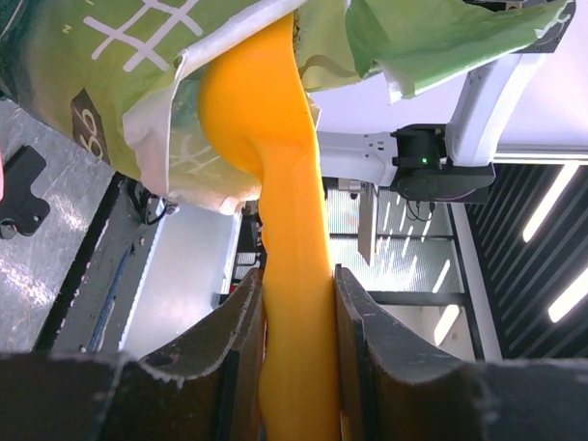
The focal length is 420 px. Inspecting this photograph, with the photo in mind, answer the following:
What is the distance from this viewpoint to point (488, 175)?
21.03 inches

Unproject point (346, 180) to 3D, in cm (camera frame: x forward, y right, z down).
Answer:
(59.4, 7.5, -5.7)

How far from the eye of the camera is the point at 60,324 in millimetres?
401

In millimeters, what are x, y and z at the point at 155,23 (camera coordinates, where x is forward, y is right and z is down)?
(159, -52, -75)

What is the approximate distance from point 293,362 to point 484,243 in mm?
4763

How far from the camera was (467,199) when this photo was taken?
0.57m

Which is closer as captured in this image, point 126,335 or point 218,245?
point 126,335

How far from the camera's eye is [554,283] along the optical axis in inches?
124.69

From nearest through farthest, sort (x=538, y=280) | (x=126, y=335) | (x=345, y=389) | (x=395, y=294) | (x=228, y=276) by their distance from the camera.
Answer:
1. (x=345, y=389)
2. (x=126, y=335)
3. (x=228, y=276)
4. (x=538, y=280)
5. (x=395, y=294)

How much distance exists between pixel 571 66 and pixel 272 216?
886 millimetres

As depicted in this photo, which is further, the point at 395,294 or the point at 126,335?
the point at 395,294

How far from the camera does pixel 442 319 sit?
438.9 centimetres

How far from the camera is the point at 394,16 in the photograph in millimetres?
165

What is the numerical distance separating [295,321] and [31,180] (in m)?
0.32

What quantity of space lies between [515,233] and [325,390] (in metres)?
4.23

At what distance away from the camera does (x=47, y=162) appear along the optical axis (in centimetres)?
37.5

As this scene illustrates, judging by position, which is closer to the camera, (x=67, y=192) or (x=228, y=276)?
(x=67, y=192)

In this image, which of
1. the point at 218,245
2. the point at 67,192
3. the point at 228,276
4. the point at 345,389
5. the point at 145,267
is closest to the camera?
the point at 345,389

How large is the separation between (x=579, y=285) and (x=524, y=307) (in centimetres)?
82.3

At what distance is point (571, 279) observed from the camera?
9.741ft

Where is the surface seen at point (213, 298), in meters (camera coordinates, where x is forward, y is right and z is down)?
(0.937, -0.178, 0.174)

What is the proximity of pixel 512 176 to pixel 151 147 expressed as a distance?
432.6 centimetres

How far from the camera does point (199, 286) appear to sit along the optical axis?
835 mm
